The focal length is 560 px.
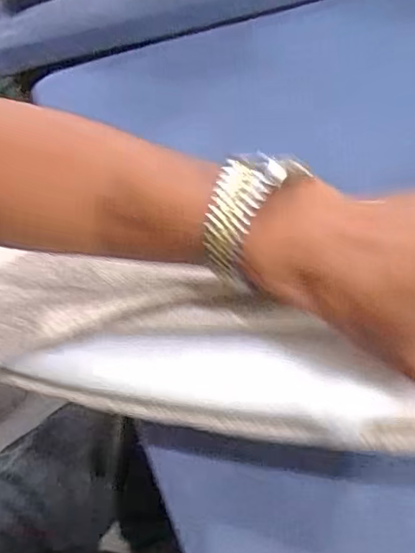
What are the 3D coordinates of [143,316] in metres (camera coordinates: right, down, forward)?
(-0.033, 0.021, 0.294)

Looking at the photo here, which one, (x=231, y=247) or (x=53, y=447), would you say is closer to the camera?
(x=231, y=247)

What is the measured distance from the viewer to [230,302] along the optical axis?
27.7 cm

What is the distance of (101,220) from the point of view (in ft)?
0.893

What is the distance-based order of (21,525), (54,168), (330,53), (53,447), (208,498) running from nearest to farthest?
(54,168) < (208,498) < (21,525) < (53,447) < (330,53)

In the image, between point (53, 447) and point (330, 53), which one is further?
point (330, 53)

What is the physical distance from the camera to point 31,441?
0.613m

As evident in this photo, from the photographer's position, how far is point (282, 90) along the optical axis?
78.7 centimetres

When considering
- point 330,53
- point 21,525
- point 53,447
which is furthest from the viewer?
point 330,53

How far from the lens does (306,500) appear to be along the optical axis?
0.338 m

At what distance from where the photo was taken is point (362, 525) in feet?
1.069

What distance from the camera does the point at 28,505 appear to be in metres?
0.560

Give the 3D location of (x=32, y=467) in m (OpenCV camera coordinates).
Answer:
(-0.185, 0.201, 0.602)

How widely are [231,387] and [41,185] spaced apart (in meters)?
0.139

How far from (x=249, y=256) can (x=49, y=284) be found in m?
0.167

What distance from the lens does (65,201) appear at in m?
0.276

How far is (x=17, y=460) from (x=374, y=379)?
46.4 centimetres

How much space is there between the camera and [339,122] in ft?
2.763

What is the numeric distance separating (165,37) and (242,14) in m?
0.118

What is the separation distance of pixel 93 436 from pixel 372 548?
39.5 cm

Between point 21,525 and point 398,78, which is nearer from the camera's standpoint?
point 21,525

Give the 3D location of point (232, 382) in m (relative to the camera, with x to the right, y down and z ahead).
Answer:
(0.013, 0.054, 0.283)
